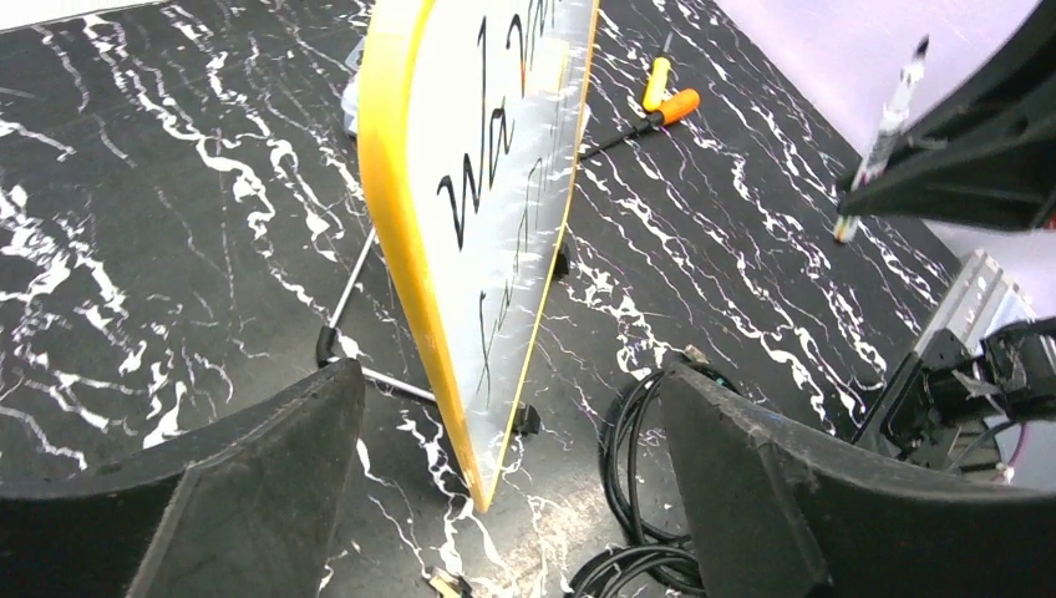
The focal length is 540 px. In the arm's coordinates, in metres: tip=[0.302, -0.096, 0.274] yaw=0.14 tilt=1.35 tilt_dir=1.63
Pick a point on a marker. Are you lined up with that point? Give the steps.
Marker: pixel (895, 109)
Going straight down, the gripper lands at: (469, 407)
Gap right in the picture ≈ 0.176 m
Gap up in the picture ≈ 0.137 m
Picture right, in the arm's axes = (cos(yaw), sin(yaw)) = (cos(0.14), sin(0.14)) = (0.990, 0.140)
Picture up, in the arm's axes = (-sin(yaw), cos(yaw)) = (-0.140, 0.990)
Move = gap right × picture right + gap up × picture up = 0.176 × (0.990, 0.140) + 0.137 × (-0.140, 0.990) = (0.155, 0.160) m
Target = tip + move = (0.302, -0.096) + (0.155, 0.160) = (0.457, 0.064) m
Distance to move = √(0.155² + 0.160²) = 0.223 m
Lined up (within 0.02 m)? 0.223 ≥ 0.02, so no
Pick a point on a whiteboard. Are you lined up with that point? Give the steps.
Whiteboard: pixel (475, 75)
Going straight down, the gripper lands at: (469, 407)
Gap right in the picture ≈ -0.028 m
Gap up in the picture ≈ 0.039 m
Picture right, in the arm's axes = (cos(yaw), sin(yaw)) = (cos(0.14), sin(0.14)) = (0.990, 0.140)
Picture up, in the arm's axes = (-sin(yaw), cos(yaw)) = (-0.140, 0.990)
Move = gap right × picture right + gap up × picture up = -0.028 × (0.990, 0.140) + 0.039 × (-0.140, 0.990) = (-0.033, 0.035) m
Target = tip + move = (0.302, -0.096) + (-0.033, 0.035) = (0.269, -0.061) m
Distance to move = √((-0.033)² + 0.035²) = 0.048 m
Lined up (within 0.02 m)? 0.048 ≥ 0.02, so no
